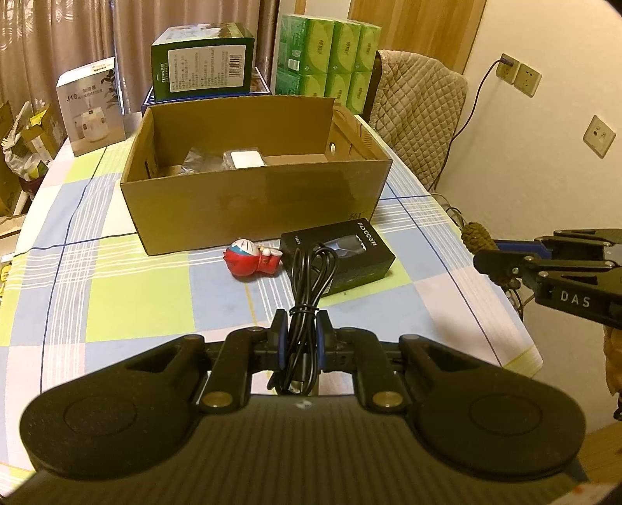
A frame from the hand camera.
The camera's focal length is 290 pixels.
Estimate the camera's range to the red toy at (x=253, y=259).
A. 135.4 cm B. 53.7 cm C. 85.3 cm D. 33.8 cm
D. 33.8 cm
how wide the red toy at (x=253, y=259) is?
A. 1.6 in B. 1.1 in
A. 1.6 in
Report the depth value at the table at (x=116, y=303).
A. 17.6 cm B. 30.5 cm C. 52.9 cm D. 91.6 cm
B. 30.5 cm
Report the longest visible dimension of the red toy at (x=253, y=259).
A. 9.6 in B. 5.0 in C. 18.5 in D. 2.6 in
D. 2.6 in
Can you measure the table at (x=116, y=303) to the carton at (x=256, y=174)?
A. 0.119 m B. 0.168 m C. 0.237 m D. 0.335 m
C. 0.237 m
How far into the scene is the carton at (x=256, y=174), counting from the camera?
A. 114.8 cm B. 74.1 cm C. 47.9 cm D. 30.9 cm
D. 30.9 cm
